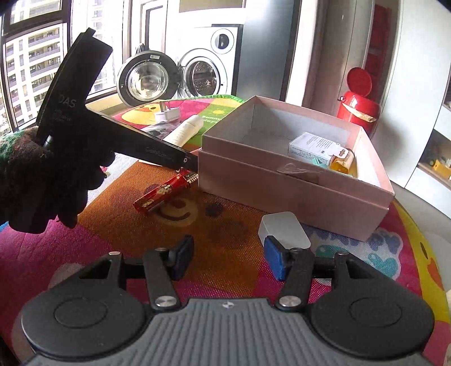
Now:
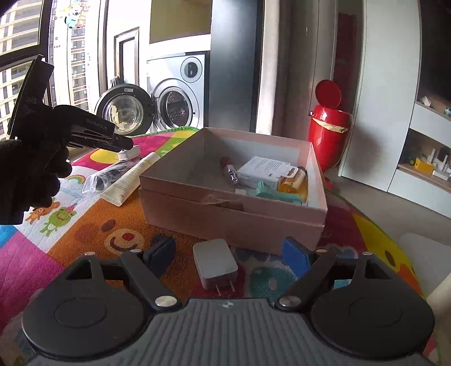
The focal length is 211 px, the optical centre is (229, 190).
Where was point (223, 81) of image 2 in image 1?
[254, 55]
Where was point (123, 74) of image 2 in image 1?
[148, 41]
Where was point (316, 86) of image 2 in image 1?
[348, 73]
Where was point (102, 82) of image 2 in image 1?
[125, 48]
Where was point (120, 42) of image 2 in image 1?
[147, 10]
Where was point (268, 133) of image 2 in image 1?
hidden
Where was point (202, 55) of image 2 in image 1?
[235, 28]
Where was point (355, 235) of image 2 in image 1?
[398, 223]
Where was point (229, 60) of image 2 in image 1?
[263, 36]
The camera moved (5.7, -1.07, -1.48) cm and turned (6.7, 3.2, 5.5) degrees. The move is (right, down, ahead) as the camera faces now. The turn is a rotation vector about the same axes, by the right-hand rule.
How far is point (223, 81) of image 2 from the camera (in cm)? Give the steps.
In image 1: (254, 55)
Lens distortion: too large to triangulate
Depth: about 118.9 cm
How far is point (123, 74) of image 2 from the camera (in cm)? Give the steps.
In image 1: (148, 41)
Lens distortion: too large to triangulate
Depth: about 167.2 cm
